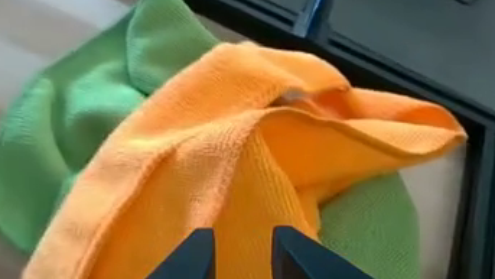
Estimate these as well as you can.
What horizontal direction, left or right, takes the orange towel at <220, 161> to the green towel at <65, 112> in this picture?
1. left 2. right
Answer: 1
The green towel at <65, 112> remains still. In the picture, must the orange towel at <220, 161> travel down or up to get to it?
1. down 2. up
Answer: 2
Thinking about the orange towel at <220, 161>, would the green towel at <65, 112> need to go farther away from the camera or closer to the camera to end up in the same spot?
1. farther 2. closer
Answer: 2
